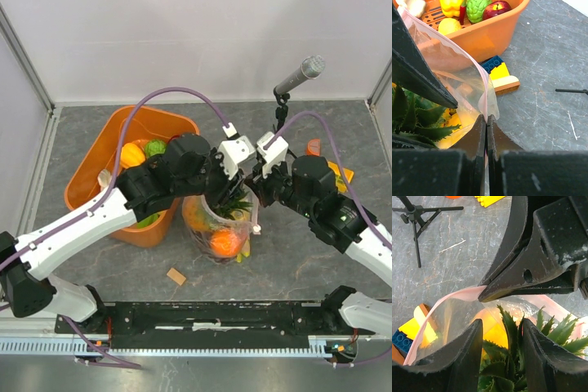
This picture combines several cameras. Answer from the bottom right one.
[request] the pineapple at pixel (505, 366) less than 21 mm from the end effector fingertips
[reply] Nope.
